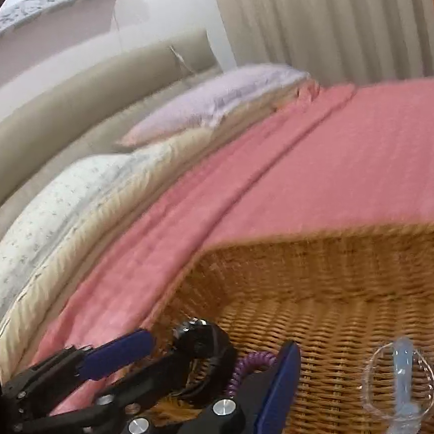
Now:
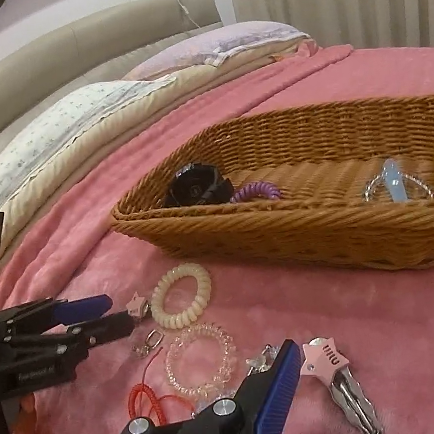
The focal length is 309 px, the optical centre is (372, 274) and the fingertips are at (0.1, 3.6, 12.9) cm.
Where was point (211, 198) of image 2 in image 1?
[214, 374]
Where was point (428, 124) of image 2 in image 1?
out of view
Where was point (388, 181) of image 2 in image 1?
[400, 366]
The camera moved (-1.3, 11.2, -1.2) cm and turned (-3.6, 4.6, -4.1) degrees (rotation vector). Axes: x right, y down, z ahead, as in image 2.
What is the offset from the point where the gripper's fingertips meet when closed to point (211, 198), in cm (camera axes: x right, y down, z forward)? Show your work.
In image 1: (214, 374)
Lens distortion: too large to triangulate
Estimated depth ≈ 21.1 cm
Right of the camera ≈ -12.5 cm
Down from the camera ≈ -5.9 cm
Offset = (right, down, depth) - fingertips = (-12.5, -5.9, 21.1) - (0.1, 3.6, 12.9) = (-12.6, -9.5, 8.2) cm
Between the fingers? no
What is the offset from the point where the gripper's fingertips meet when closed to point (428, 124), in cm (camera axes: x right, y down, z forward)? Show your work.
In image 1: out of view, so can't triangulate
Estimated depth ≈ 25.1 cm
Right of the camera ≈ 5.0 cm
Down from the camera ≈ -13.5 cm
Offset = (right, down, depth) - fingertips = (5.0, -13.5, 25.1) - (0.1, 3.6, 12.9) = (4.9, -17.1, 12.2) cm
Between the fingers? no
